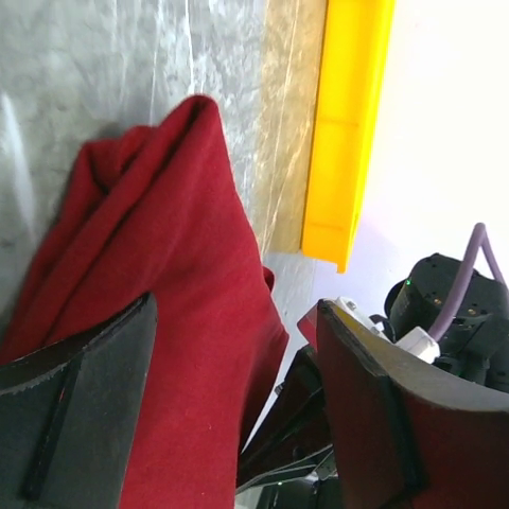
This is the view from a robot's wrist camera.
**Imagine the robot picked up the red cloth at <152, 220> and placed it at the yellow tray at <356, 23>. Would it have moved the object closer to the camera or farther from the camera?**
farther

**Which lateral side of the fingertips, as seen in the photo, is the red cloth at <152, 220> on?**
left

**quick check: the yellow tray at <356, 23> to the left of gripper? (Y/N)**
N

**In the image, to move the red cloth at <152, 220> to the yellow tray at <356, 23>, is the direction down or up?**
up

